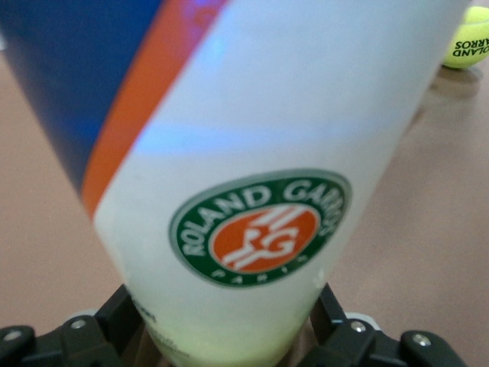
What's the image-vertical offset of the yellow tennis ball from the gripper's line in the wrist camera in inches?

8.3 up

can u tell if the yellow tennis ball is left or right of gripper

right

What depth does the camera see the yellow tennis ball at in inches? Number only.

13.5

